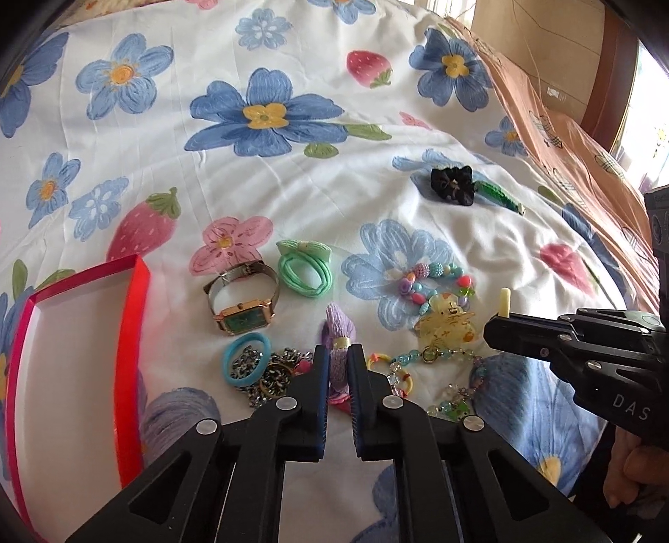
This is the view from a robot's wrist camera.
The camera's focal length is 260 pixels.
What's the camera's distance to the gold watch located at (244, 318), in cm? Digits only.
16.3
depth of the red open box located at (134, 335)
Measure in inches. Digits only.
5.9
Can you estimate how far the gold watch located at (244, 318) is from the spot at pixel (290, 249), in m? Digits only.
0.063
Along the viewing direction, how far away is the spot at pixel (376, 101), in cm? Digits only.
48.1
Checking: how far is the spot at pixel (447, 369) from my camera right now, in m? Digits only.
0.149
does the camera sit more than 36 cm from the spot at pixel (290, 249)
no
